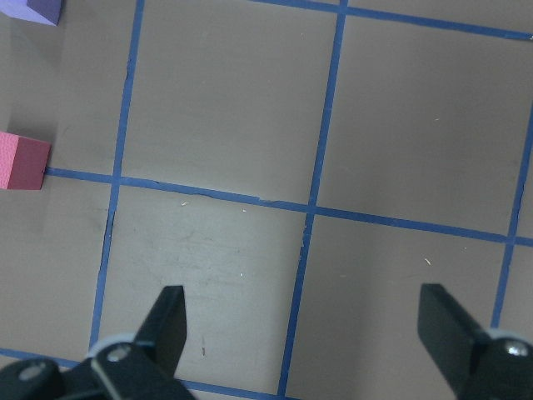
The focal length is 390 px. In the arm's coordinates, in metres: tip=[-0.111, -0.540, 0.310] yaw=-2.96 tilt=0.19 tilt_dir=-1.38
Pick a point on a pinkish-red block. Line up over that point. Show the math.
Pinkish-red block: pixel (22, 154)
Where the gripper would land: (289, 225)
Offset right in the image ≈ -0.295 m
Offset up in the image ≈ 0.088 m
Image right, in the arm's axes = (cos(yaw), sin(yaw)) = (cos(-2.96), sin(-2.96)) = (-0.984, -0.181)
Image up, in the arm's axes = (-sin(yaw), cos(yaw)) = (0.181, -0.984)
Move = offset right × image right + offset up × image up = -0.295 × (-0.984, -0.181) + 0.088 × (0.181, -0.984) = (0.306, -0.033) m
Goal = tip + move = (-0.111, -0.540) + (0.306, -0.033) = (0.195, -0.573) m
Length of the move = √(0.306² + (-0.033)²) = 0.308 m
Lined up before the move (within 0.02 m)? 0.308 ≥ 0.02, so no
